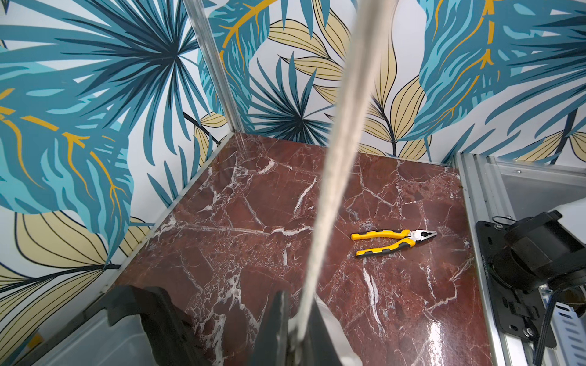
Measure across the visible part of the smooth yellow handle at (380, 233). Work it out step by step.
Real size ≈ 12.4 cm
Edges: (351, 235), (409, 233)
Apparent size = sqrt((409 - 351)^2 + (235 - 233)^2) = 58 px
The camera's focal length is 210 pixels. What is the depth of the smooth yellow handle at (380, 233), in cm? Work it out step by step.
Distance = focal length * real size / apparent size = 210 * 12.4 / 58 = 44.9 cm
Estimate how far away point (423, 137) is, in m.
0.592
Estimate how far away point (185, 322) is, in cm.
35.6
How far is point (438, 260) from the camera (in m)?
0.417
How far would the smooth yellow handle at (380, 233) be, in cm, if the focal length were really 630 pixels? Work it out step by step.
Distance = focal length * real size / apparent size = 630 * 12.4 / 58 = 134.7 cm
